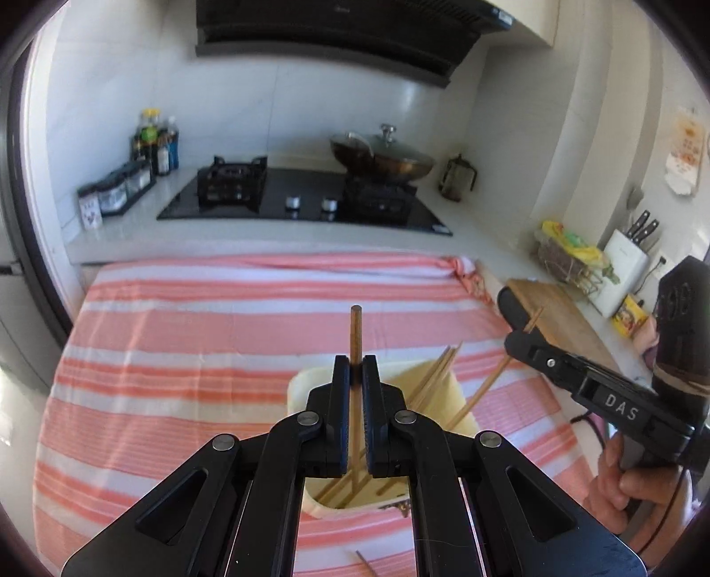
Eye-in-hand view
- Camera-to-pixel <412, 226> range?
- ~69 cm.
- Camera-to-pixel <558, 456> range?
- ~29 cm.
- Camera-to-pixel <520, 443> range?
- ~32 cm.
- Camera-to-pixel <281, 67> range?
- ~68 cm.
